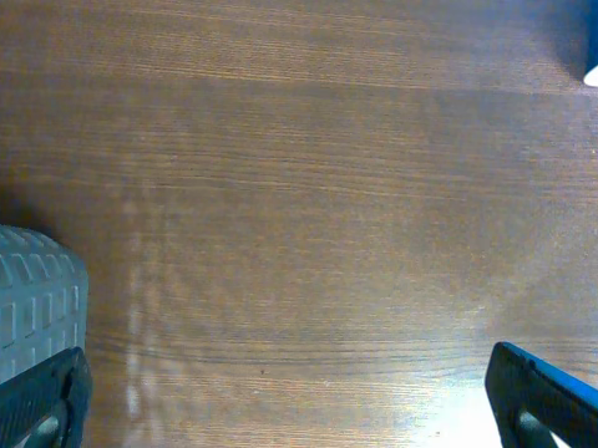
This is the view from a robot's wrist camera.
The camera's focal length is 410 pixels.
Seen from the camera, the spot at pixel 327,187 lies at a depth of 0.384 meters.
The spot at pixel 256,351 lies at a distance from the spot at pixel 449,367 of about 0.183 meters.
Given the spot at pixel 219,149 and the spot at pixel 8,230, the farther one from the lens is the spot at pixel 219,149.
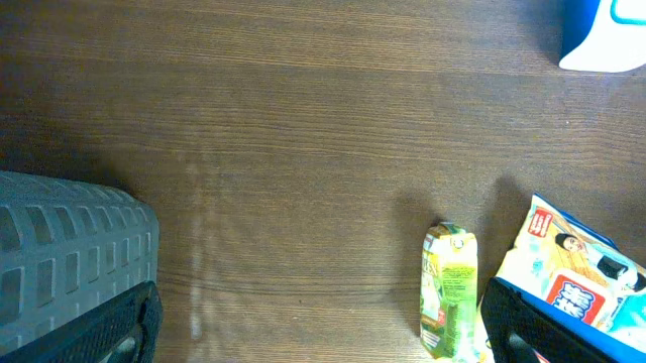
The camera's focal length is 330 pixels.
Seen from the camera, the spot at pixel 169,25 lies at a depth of 0.392 meters.
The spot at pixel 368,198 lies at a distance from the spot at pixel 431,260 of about 0.097 meters.
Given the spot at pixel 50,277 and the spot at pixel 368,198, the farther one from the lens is the spot at pixel 368,198.
